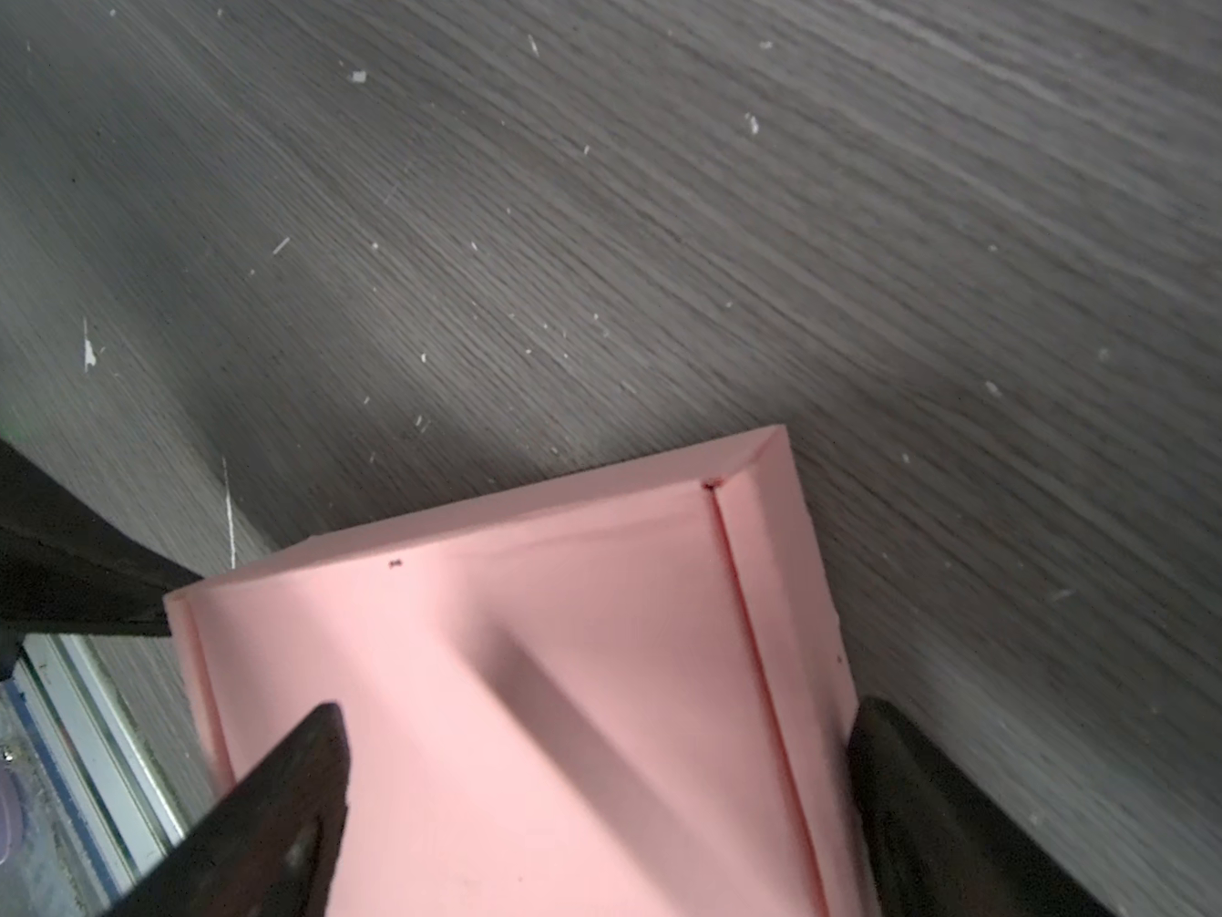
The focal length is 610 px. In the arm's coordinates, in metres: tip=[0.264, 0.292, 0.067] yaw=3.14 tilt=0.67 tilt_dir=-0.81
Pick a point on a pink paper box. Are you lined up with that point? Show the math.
Pink paper box: pixel (572, 648)
Spot straight below the gripper: (617, 709)
Gap right in the picture ≈ -0.008 m
Gap up in the picture ≈ 0.008 m
Picture right, in the arm's axes = (cos(yaw), sin(yaw)) = (cos(3.14), sin(3.14)) = (-1.000, 0.002)
Picture up, in the arm's axes = (-sin(yaw), cos(yaw)) = (-0.002, -1.000)
Move = gap right × picture right + gap up × picture up = -0.008 × (-1.000, 0.002) + 0.008 × (-0.002, -1.000) = (0.008, -0.008) m
New position = tip + move = (0.264, 0.292) + (0.008, -0.008) = (0.272, 0.284) m
Distance to move = √(0.008² + (-0.008)²) = 0.011 m
Lined up (within 0.02 m)? 0.011 < 0.02, so yes
